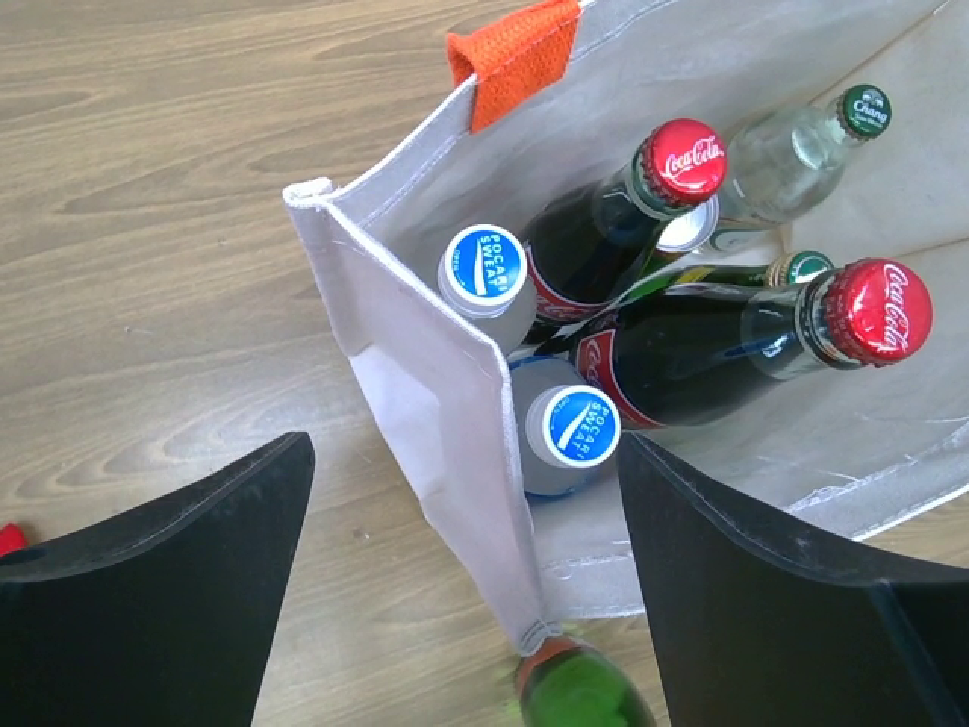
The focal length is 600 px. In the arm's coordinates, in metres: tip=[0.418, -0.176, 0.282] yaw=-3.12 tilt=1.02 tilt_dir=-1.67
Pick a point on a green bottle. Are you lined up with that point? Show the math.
Green bottle: pixel (583, 695)
Going straight down, the gripper lands at: (410, 449)
Offset right in the picture: about 0.092 m
Offset up in the picture: about -0.135 m
Picture right, in the arm's axes = (cos(yaw), sin(yaw)) = (cos(-3.12), sin(-3.12)) = (-1.000, -0.022)
Picture up, in the arm's axes = (-sin(yaw), cos(yaw)) = (0.022, -1.000)
Move = offset right * picture right + offset up * picture up = 0.092 * (-1.000, -0.022) + (-0.135) * (0.022, -1.000) = (-0.095, 0.133) m
New position = tip + move = (0.418, -0.176) + (-0.095, 0.133) = (0.323, -0.043) m
Distance to move = sqrt((-0.095)^2 + 0.133^2) = 0.163 m
Lined up (within 0.02 m)? 0.163 >= 0.02, so no
